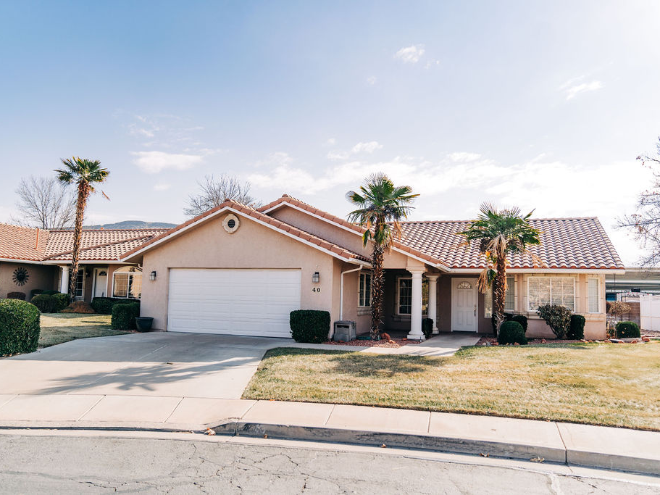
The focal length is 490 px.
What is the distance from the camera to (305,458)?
5.76m

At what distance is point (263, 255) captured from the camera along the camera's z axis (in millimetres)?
15984

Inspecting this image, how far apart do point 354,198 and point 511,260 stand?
22.4 ft

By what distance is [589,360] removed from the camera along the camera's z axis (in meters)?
11.4

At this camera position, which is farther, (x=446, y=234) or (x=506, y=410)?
(x=446, y=234)

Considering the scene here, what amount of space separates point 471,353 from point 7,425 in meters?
10.1

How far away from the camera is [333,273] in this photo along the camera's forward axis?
1528 centimetres

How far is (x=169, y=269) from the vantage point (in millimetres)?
17258

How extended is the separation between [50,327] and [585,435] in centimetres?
1658

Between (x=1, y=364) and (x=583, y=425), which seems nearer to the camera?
(x=583, y=425)

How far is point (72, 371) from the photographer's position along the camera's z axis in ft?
33.0

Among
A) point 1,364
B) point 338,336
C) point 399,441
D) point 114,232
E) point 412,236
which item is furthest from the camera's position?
point 114,232

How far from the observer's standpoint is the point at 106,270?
90.2ft

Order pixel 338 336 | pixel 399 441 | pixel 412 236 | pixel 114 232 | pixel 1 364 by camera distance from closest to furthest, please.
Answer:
pixel 399 441, pixel 1 364, pixel 338 336, pixel 412 236, pixel 114 232

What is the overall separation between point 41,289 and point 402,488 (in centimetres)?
2827

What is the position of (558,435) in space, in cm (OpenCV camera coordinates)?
(297, 244, 629)

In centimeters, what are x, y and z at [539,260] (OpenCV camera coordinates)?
(765, 48, 1773)

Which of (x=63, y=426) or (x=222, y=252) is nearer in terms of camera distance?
(x=63, y=426)

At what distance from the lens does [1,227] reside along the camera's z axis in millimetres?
29025

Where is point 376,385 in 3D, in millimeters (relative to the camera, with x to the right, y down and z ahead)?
(843, 2514, 8830)

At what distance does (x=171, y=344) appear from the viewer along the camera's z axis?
1355 cm

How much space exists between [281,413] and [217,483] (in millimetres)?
2394

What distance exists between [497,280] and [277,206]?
340 inches
